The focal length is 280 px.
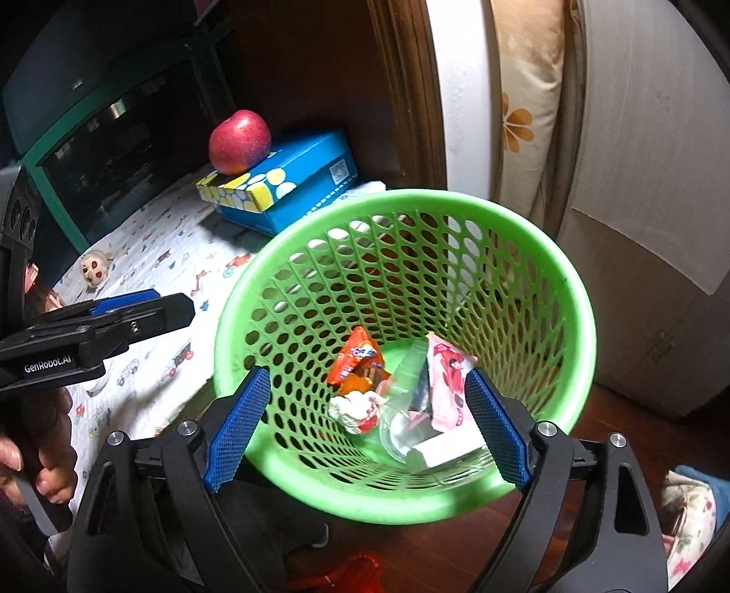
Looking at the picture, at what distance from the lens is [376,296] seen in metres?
0.348

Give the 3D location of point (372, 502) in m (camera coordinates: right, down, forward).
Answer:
(0.003, 0.097, 0.105)

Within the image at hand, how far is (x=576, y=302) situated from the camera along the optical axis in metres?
0.151

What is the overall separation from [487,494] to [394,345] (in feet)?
1.042

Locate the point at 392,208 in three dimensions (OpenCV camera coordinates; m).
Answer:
(0.025, -0.085, 0.268)

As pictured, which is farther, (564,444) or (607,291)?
(607,291)

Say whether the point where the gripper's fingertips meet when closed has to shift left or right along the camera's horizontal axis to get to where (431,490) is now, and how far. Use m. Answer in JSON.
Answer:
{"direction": "right", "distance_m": 0.031}

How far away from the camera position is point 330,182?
0.355 metres

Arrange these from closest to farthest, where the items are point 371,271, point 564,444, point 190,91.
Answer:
point 564,444 → point 371,271 → point 190,91

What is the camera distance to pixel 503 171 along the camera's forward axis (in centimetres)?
53.3

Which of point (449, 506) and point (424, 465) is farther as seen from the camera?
point (424, 465)

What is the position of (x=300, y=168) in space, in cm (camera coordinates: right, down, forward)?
(-7.9, -15.0, 30.4)

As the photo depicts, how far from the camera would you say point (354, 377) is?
1.119 feet

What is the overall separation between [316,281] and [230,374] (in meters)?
0.145

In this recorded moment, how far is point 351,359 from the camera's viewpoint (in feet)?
1.141

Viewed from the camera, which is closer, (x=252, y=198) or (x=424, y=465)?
(x=424, y=465)

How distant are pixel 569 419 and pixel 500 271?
0.166m

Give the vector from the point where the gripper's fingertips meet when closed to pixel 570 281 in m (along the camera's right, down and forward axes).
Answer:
(0.141, -0.046, 0.031)

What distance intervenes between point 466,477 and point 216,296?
12.18 inches

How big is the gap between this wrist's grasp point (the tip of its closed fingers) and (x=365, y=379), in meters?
0.228

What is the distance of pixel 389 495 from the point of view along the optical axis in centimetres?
11.0

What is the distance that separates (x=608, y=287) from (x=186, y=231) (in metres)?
0.859

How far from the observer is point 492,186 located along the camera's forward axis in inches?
24.24

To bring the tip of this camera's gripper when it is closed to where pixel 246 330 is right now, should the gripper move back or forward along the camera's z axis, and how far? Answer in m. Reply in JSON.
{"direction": "forward", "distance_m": 0.080}

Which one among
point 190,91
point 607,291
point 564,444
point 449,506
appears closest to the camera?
point 564,444

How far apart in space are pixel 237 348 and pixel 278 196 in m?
0.183

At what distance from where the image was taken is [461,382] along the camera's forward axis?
311 millimetres
